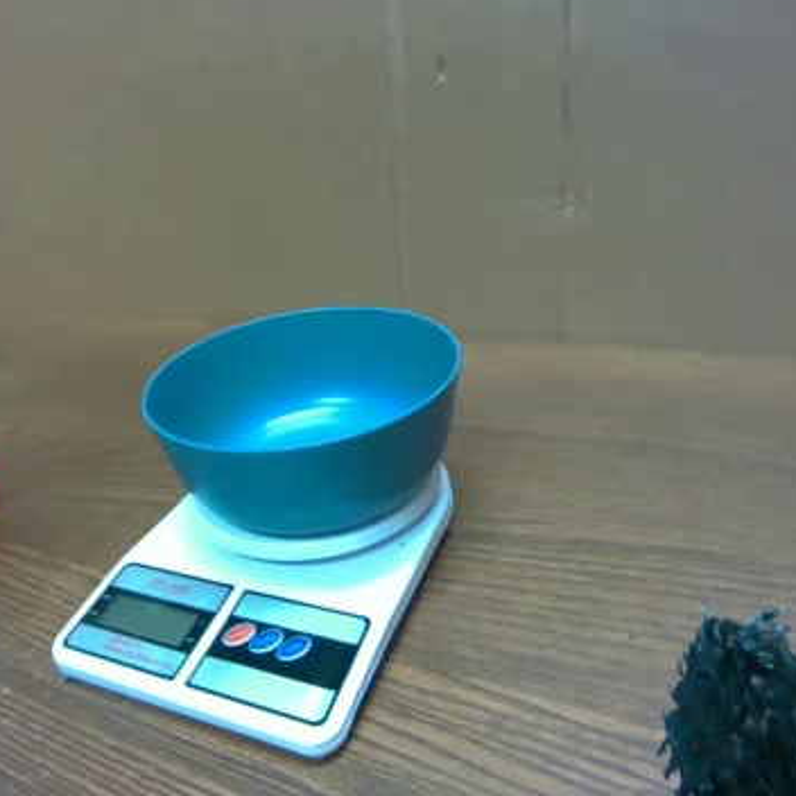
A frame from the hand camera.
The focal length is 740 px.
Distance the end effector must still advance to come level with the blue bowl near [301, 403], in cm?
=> I'd say 34.9 cm.
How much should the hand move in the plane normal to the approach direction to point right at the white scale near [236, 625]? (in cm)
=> You'd move 4.6 cm to the left and 17.2 cm down.
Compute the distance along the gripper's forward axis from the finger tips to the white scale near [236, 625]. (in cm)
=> The white scale near [236, 625] is 19.2 cm ahead.
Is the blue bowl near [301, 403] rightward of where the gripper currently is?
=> no
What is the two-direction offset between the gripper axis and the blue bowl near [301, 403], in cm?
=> The sideways and vertical offset from the gripper's axis to the blue bowl near [301, 403] is 2.2 cm to the left and 13.3 cm down.
